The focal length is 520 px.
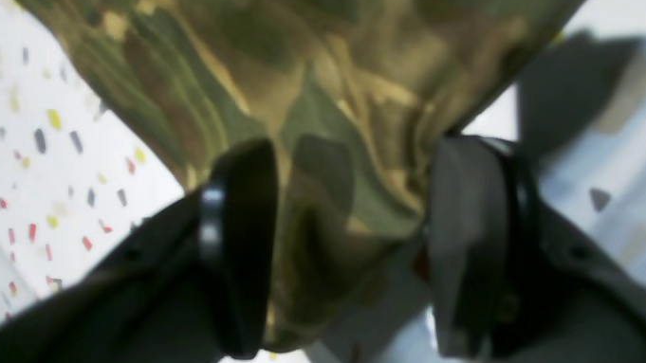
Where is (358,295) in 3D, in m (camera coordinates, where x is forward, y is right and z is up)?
(0.139, 0.010, -0.031)

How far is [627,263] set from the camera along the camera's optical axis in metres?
0.090

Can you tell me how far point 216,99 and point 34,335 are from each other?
8.5cm

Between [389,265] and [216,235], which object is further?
[389,265]

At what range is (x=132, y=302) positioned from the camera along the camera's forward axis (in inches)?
2.99

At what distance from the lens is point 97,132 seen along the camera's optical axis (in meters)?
0.222

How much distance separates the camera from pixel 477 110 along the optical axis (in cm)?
9.7

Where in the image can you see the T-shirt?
[319, 9]

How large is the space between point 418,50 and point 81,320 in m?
0.072

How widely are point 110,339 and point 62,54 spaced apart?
0.188m

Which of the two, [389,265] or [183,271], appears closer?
[183,271]

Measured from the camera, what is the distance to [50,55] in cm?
23.3

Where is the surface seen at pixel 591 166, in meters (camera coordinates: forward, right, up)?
(0.092, 0.050, 0.003)

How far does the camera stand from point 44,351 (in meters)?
0.063

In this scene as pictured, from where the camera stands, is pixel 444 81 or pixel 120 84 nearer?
pixel 444 81

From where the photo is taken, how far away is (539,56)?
9.0cm

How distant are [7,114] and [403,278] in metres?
0.249

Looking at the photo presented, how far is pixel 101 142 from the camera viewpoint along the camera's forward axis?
221 millimetres
